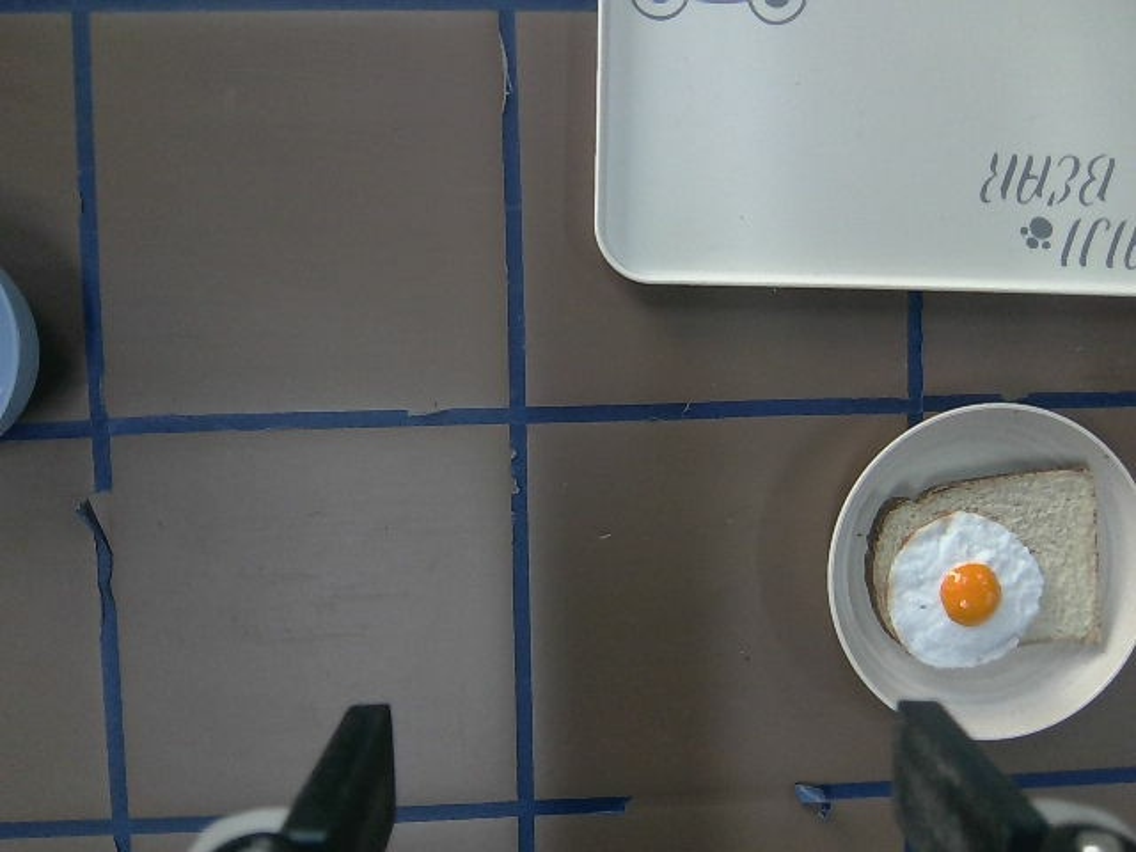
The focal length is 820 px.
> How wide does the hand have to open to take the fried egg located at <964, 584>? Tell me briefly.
roughly 3.4in
